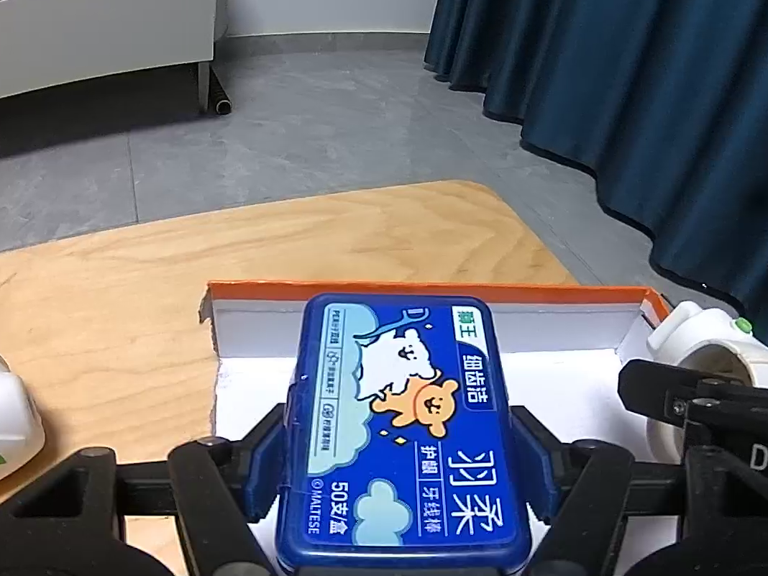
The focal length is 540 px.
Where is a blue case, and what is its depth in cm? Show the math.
Position in the image: (405, 429)
Endpoints: (284, 432), (510, 428)
Size in pixels = sqrt((510 - 284)**2 + (432 - 428)**2) = 226 px
Physical size ~ 5.5 cm
Distance = focal length * physical size / size in pixels = 540 * 5.5 / 226 = 13.1 cm
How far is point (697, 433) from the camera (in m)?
0.111
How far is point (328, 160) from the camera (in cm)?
111.8
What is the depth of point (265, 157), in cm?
109.0
